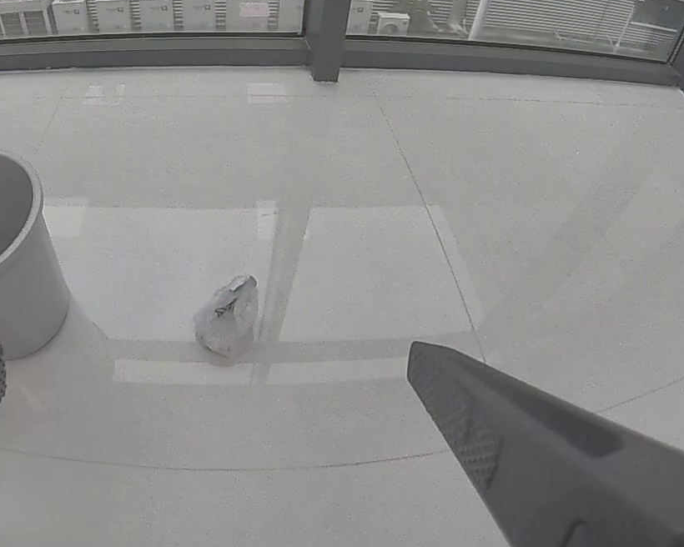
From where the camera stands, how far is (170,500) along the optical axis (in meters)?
0.482

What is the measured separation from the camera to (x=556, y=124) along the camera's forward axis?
1121 millimetres

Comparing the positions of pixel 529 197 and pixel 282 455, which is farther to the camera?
pixel 529 197

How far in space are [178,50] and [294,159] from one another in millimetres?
471

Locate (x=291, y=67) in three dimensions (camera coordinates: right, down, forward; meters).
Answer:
(-0.115, -0.535, 1.059)

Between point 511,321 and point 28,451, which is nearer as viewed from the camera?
point 28,451

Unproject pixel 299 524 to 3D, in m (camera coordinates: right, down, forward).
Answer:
(-0.034, 0.298, 0.507)

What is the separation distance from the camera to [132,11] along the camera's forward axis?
2.927 ft

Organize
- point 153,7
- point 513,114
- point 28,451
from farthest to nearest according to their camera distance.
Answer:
point 513,114 → point 153,7 → point 28,451

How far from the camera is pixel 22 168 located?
422 mm

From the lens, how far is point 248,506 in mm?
504

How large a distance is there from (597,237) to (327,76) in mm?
724

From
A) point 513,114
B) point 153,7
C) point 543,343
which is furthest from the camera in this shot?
point 513,114

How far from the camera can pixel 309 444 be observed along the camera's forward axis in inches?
22.32

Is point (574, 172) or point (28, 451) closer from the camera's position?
point (28, 451)

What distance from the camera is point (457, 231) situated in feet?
2.740

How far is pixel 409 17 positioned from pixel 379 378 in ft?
3.152

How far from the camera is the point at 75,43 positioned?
878 millimetres

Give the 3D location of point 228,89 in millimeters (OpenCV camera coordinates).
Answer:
(-262, -439, 958)

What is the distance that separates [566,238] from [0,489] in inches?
40.09

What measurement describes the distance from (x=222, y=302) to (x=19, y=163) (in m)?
0.333

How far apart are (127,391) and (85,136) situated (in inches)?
22.40

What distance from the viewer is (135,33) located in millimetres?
945
